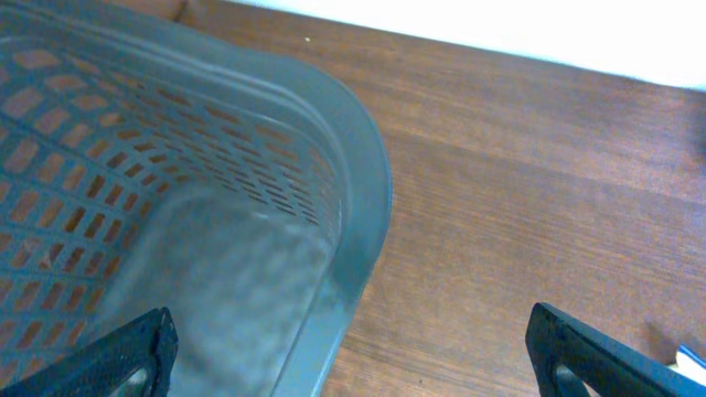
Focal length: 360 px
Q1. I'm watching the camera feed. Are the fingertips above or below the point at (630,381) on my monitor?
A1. above

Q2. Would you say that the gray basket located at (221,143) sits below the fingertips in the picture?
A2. no

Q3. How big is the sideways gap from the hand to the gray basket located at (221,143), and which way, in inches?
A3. left by 3.8

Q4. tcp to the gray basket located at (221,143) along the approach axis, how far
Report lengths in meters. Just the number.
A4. 0.183

